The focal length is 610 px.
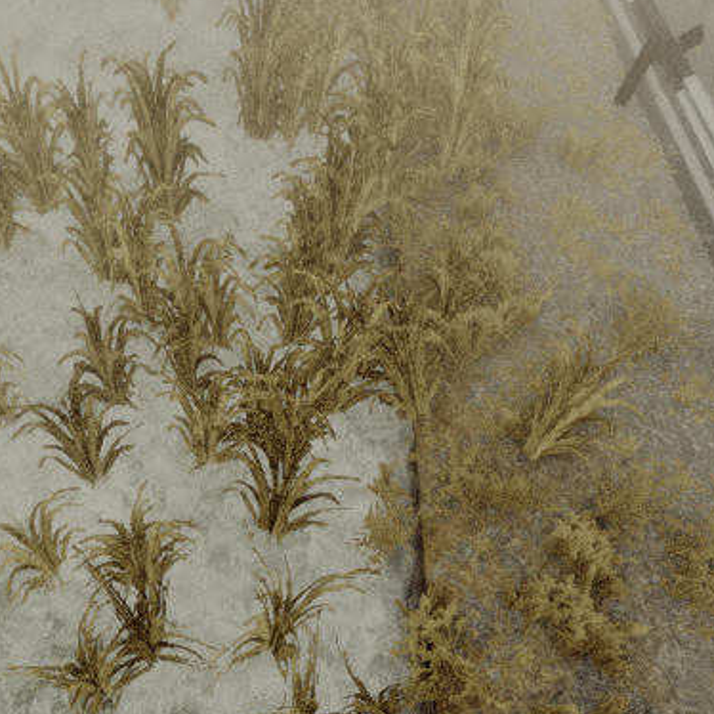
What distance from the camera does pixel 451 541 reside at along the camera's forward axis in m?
5.16

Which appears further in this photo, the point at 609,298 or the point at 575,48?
the point at 575,48

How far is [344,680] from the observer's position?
4.53 metres

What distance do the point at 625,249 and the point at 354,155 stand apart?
3.83 m

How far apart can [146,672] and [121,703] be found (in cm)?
28

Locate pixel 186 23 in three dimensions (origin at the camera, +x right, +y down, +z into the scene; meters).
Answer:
(-2.79, -5.20, 10.24)

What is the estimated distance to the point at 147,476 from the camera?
5.26 meters

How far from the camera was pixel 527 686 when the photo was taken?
4432 millimetres

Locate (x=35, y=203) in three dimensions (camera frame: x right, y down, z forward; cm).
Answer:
(-356, -167, 657)

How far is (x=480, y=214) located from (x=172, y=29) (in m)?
5.94

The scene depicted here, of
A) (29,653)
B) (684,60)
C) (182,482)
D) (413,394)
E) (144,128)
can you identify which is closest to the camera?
(29,653)

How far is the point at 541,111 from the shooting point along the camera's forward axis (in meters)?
8.34

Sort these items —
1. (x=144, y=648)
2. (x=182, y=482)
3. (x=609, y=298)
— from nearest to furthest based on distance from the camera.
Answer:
(x=144, y=648) < (x=182, y=482) < (x=609, y=298)

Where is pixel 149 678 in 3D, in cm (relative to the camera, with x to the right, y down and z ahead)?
(-158, 247, 422)

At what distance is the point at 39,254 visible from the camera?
263 inches

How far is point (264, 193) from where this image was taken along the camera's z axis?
26.2 feet

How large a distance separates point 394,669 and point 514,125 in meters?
6.66

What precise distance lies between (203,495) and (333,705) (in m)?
2.06

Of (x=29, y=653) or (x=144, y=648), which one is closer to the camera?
(x=144, y=648)

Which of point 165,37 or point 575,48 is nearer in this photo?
point 165,37

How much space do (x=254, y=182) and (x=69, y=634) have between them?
19.2 ft

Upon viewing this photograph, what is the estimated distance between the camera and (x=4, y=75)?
5725mm

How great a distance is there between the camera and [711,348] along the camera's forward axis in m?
7.14
